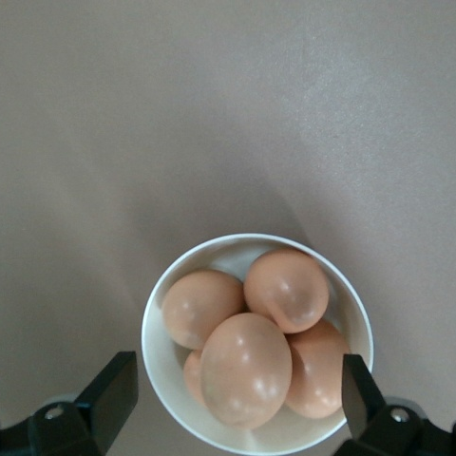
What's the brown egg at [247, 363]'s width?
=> Width-wise, the brown egg at [247, 363] comes in at 40 millimetres.
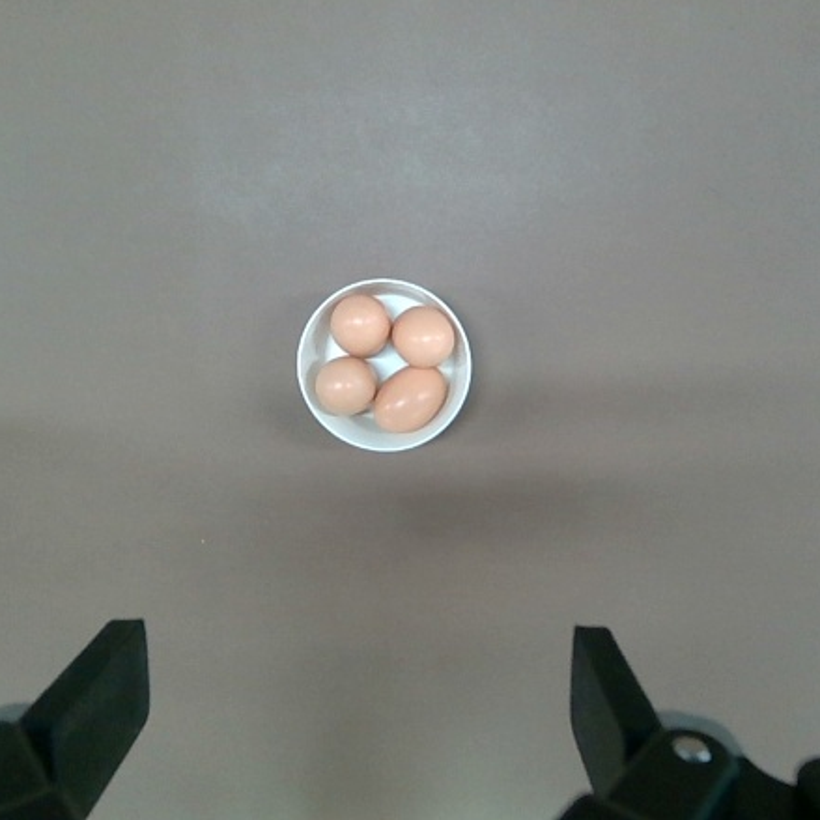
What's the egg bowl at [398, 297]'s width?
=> Width-wise, the egg bowl at [398, 297] comes in at 119 millimetres.
